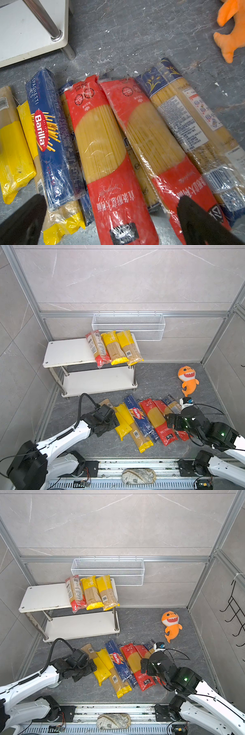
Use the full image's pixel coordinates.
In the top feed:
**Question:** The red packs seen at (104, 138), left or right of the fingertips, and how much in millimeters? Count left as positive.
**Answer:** +10

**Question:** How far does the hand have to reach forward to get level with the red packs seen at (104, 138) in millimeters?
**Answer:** 135

